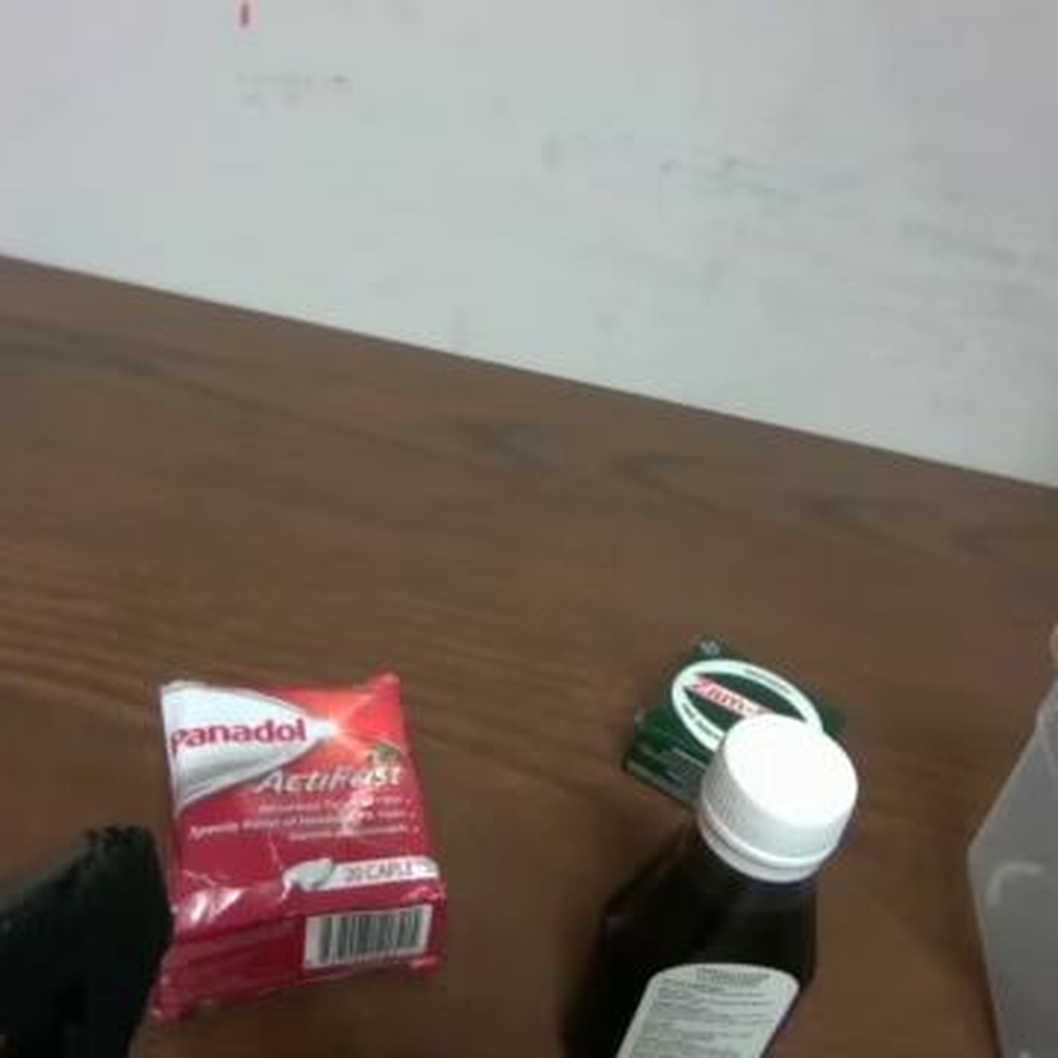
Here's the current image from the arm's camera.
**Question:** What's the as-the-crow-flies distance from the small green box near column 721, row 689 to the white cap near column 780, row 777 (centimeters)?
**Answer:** ~15.4 centimeters

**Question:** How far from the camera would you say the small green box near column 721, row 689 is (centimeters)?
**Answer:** 34.8 centimeters.

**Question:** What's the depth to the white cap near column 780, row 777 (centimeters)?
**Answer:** The white cap near column 780, row 777 sits about 19.5 centimeters away.

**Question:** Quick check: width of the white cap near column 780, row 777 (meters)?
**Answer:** Best guess: 0.028 meters.

